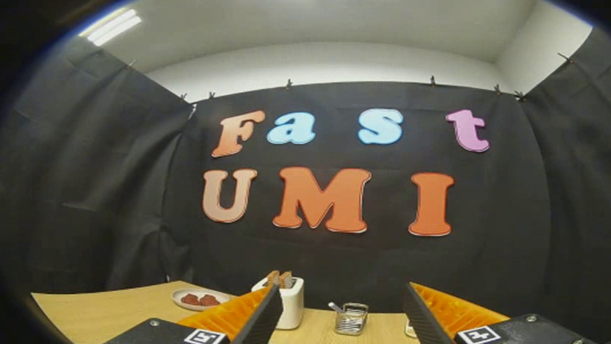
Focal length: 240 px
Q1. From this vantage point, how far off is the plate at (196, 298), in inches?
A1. 28.7 inches

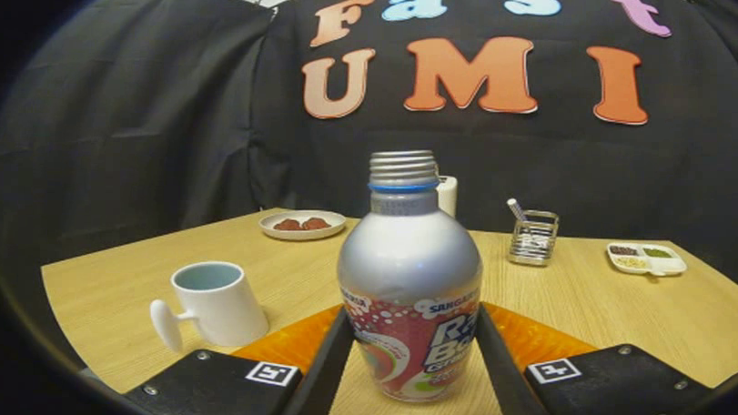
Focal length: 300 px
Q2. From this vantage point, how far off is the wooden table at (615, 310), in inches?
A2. 11.3 inches

